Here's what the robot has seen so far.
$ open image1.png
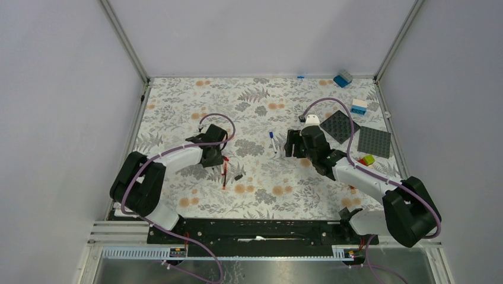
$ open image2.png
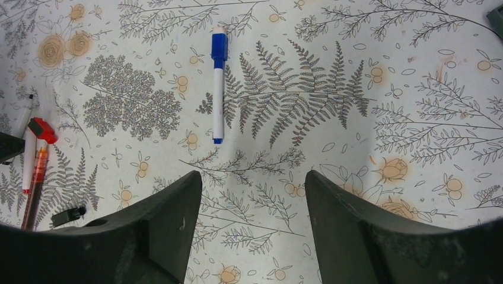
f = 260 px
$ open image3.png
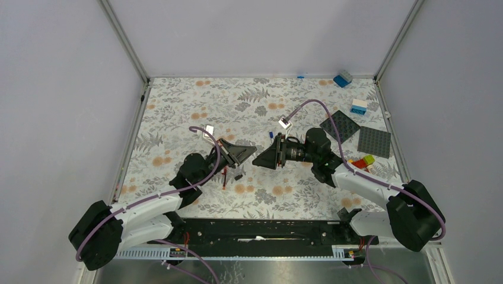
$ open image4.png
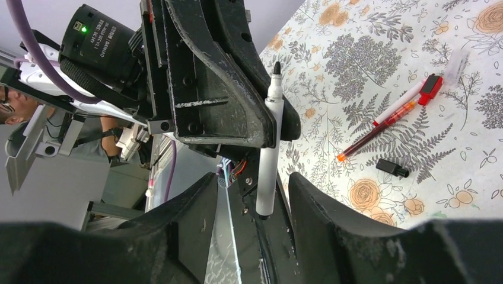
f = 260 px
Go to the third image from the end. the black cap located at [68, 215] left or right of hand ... left
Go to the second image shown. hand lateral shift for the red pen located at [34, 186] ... 24.5 cm to the left
